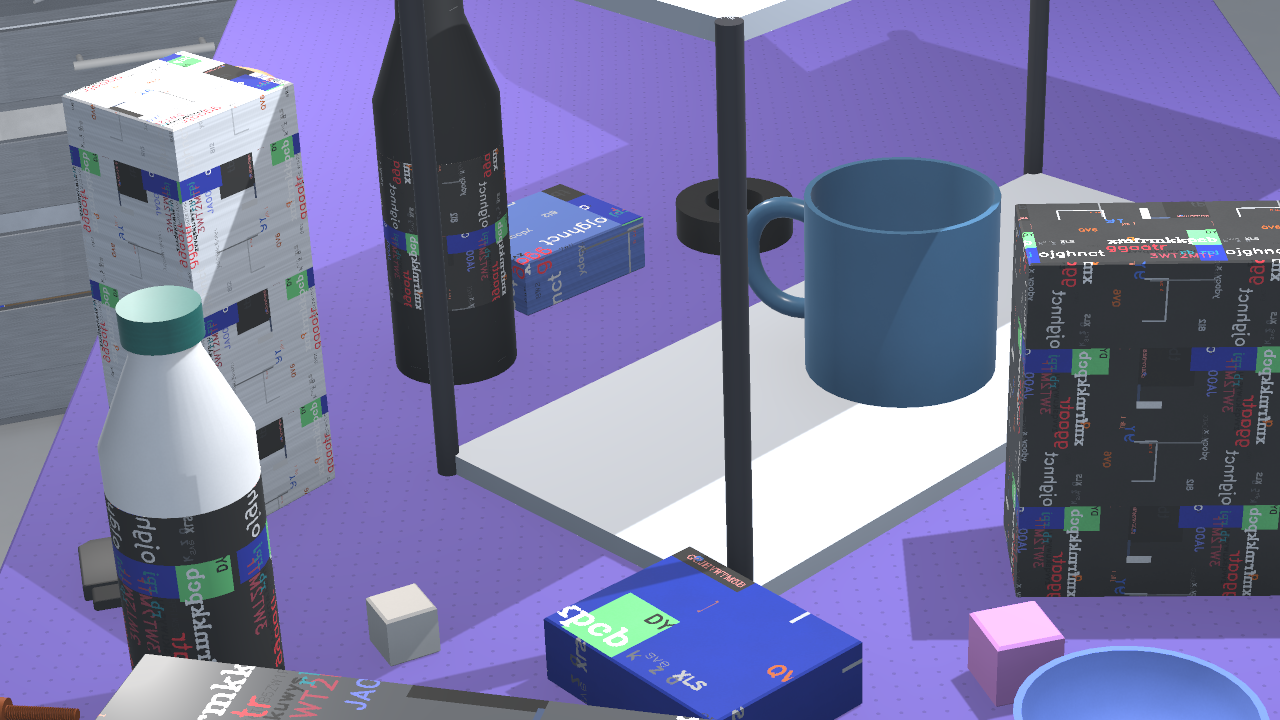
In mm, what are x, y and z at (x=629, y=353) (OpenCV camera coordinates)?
(-5, -3, 1204)

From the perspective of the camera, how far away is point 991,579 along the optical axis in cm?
100.7

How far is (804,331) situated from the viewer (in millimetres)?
1197

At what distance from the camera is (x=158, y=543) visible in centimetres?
87.2

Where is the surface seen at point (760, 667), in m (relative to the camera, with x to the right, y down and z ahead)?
(0.045, 0.114, 0.904)

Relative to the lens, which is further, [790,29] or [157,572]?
[790,29]

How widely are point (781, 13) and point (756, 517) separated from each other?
24.4 cm

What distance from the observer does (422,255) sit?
105.2cm

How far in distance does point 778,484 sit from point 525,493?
4.36 inches

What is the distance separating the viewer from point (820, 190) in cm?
114.5

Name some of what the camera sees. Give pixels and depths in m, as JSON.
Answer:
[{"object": "bottle", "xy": [185, 494], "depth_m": 0.864}]

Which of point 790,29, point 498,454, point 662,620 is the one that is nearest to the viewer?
point 662,620

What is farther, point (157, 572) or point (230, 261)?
point (230, 261)

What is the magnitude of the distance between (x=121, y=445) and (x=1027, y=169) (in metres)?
0.65

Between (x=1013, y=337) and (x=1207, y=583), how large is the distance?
0.13 meters

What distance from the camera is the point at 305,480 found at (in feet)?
3.56

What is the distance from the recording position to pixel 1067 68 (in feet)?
5.04

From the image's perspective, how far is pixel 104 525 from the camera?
1072 mm
